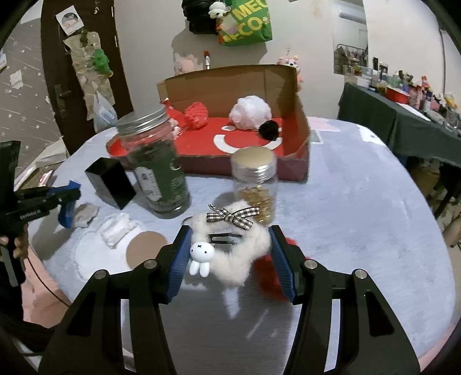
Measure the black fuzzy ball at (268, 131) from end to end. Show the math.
True span: about 3.9 cm
Endpoints: (268, 120), (269, 141)
Span in pixels = sqrt((269 - 268)^2 + (141 - 120)^2) = 21 px
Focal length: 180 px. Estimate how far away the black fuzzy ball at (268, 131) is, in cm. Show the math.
Distance from the camera = focal length * true span / span in pixels = 180 * 3.9 / 21 = 33.4 cm
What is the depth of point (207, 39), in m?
0.953
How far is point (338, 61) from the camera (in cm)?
83.7
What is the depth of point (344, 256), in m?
0.138
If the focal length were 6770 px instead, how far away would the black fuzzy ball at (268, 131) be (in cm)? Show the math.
Distance from the camera = focal length * true span / span in pixels = 6770 * 3.9 / 21 = 1257.3 cm
